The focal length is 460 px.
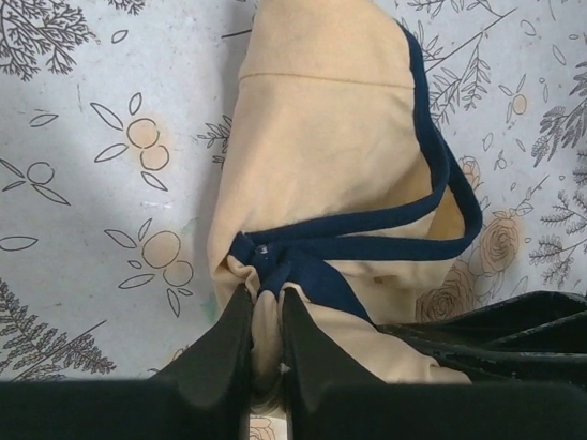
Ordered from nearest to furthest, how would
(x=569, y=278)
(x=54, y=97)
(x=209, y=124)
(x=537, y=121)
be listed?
(x=54, y=97) < (x=209, y=124) < (x=537, y=121) < (x=569, y=278)

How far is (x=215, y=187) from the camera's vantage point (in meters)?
0.152

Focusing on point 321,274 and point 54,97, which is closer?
point 54,97

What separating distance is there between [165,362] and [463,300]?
0.445 ft

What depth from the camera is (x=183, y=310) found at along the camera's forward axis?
5.96 inches

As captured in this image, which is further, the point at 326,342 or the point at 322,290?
the point at 322,290

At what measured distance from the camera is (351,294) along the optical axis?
163 mm

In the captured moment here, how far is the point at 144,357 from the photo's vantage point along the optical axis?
14.7 cm

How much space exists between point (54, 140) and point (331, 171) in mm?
85

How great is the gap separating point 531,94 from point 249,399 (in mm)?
192

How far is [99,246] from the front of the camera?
13.7cm

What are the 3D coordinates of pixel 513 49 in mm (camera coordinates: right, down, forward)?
(98, -75, 209)

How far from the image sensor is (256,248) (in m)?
0.145

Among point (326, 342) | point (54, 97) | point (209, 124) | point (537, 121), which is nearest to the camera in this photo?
point (326, 342)

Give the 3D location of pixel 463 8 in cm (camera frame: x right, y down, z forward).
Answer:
(6.9, -8.7, 19.3)

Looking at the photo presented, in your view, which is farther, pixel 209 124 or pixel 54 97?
pixel 209 124

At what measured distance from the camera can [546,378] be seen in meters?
0.140

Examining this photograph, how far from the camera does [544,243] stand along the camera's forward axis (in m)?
0.234

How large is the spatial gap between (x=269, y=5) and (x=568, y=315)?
15.0 centimetres

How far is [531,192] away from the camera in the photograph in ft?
0.740

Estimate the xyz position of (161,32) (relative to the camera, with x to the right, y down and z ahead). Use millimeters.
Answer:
(-40, -57, 139)

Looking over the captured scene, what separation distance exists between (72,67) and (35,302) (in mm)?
68

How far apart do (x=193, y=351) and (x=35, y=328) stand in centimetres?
6.9
